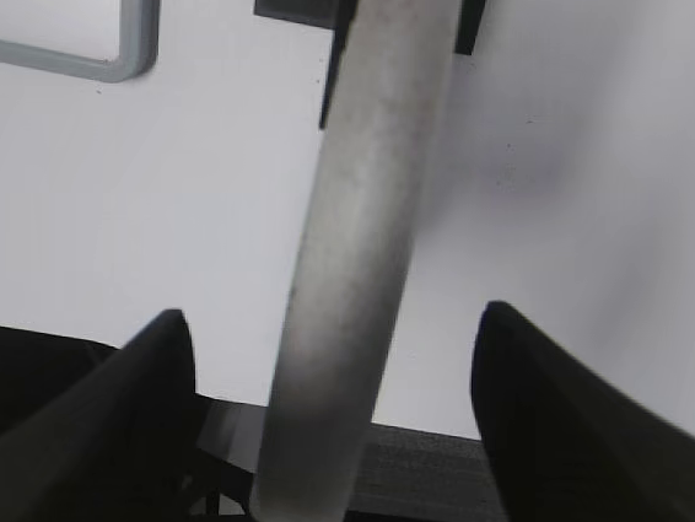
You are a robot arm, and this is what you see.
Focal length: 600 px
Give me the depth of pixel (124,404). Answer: 8.7 cm from the camera.
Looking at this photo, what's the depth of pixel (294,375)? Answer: The depth is 10.1 cm.
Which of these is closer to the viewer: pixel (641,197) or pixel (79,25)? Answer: Pixel (79,25) is closer.
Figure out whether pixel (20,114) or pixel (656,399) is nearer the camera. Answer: Going with pixel (20,114).
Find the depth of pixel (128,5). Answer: Somewhere near 20.4 cm.
